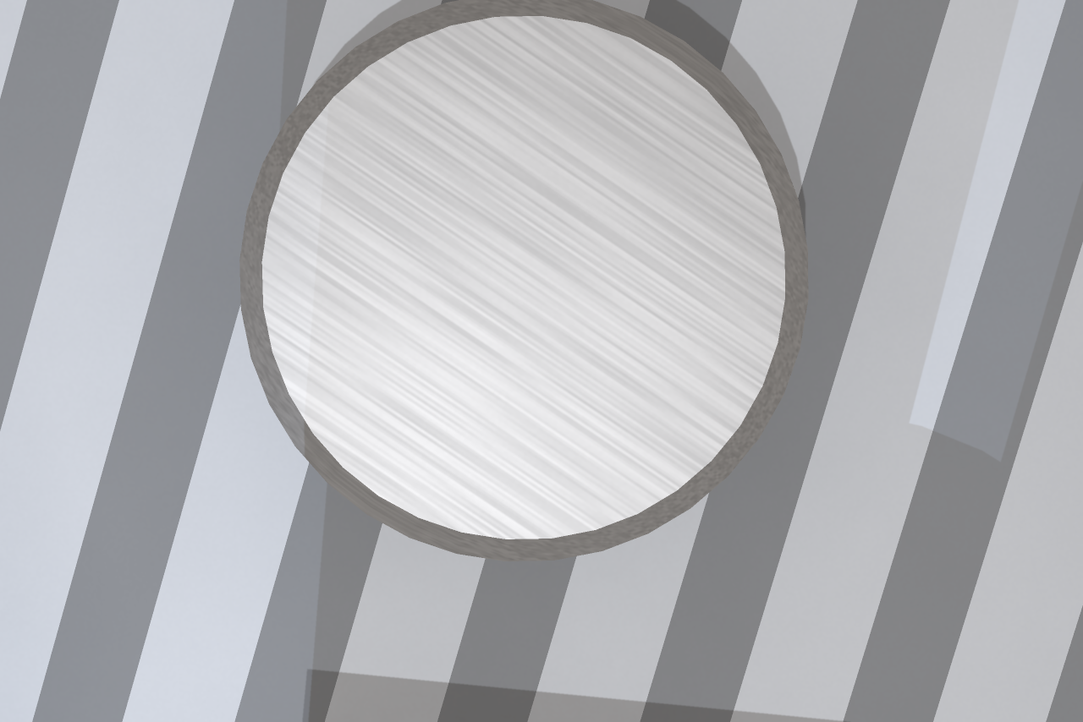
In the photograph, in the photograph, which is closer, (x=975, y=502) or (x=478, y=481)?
(x=478, y=481)

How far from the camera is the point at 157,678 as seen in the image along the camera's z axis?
29.1 centimetres

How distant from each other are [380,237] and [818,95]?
8.1cm

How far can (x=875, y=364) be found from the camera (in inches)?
11.30

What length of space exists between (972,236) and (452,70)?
0.095 meters

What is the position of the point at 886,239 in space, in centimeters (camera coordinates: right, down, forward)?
(5.8, -2.0, 28.6)

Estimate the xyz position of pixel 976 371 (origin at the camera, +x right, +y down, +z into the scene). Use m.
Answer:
(0.073, 0.002, 0.287)

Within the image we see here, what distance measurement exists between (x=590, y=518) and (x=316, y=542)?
0.058 metres

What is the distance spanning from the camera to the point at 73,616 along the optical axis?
0.290 meters

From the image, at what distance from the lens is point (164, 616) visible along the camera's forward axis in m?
0.290

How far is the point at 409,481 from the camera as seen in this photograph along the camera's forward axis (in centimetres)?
25.3

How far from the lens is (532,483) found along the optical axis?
0.831 feet

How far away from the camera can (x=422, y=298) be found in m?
0.252

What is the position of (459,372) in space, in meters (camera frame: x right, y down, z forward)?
(-0.012, 0.002, 0.252)

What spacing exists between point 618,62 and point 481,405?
5.4cm

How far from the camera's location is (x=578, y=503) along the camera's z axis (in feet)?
0.831

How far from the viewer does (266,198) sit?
0.828 ft

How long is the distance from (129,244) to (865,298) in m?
0.123

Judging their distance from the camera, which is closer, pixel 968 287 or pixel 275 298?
pixel 275 298

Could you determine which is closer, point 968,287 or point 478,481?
point 478,481

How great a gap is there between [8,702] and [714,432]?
0.131 metres
